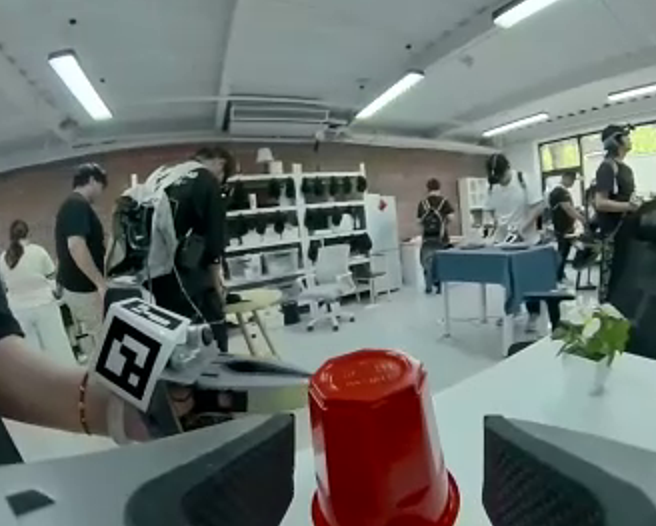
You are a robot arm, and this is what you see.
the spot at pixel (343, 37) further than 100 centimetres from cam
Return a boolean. True
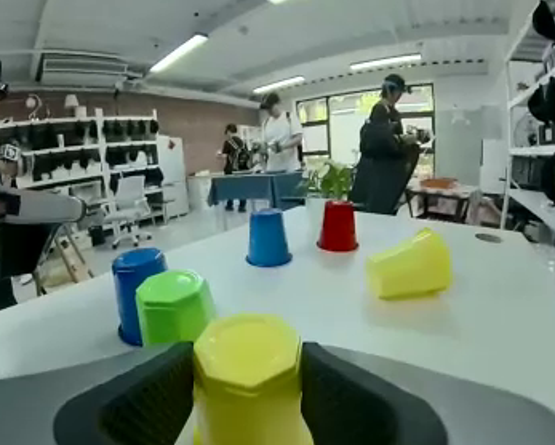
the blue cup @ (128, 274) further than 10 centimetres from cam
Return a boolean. True
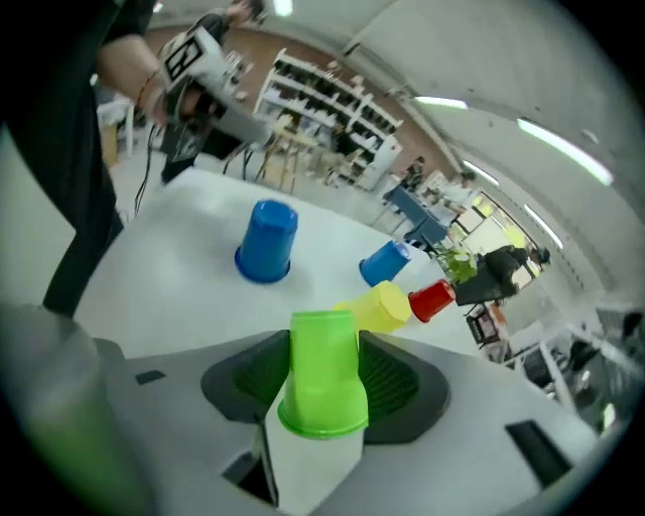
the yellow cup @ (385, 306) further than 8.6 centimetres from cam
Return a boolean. True
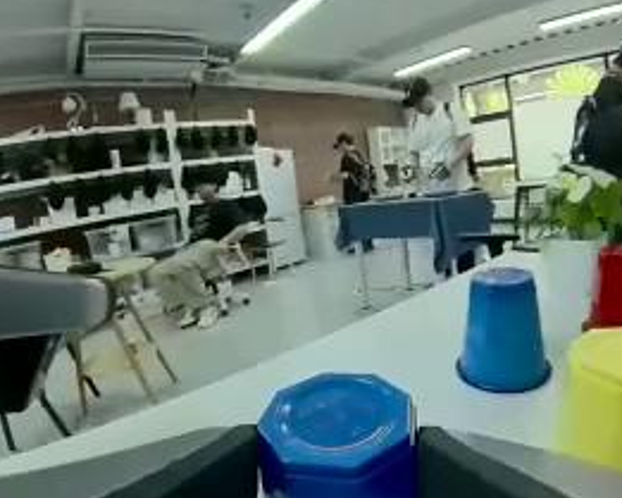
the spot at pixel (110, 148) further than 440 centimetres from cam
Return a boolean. False
